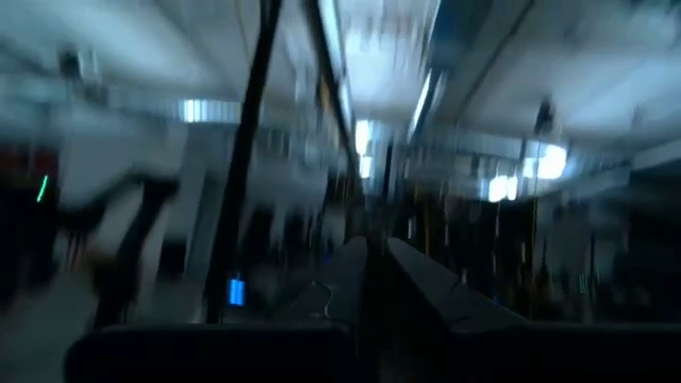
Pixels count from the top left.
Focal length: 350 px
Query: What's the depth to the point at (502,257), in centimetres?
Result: 479.7 centimetres
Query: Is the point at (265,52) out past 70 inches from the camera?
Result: nope
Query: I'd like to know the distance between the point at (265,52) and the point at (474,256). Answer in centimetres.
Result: 461.0 centimetres
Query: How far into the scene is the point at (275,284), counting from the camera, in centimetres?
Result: 132.2 centimetres
